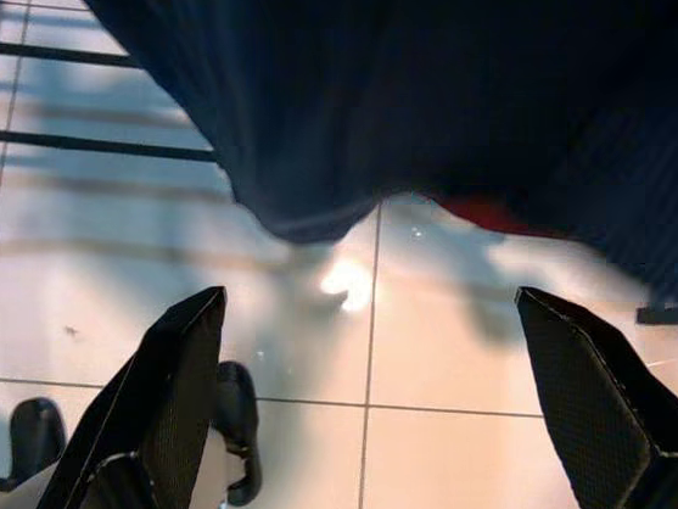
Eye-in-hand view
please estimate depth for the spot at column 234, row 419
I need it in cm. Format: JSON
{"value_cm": 58.7}
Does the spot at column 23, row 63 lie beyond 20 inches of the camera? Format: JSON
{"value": true}
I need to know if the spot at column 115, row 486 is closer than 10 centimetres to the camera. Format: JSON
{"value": true}
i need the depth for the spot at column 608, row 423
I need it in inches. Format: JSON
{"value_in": 3.1}
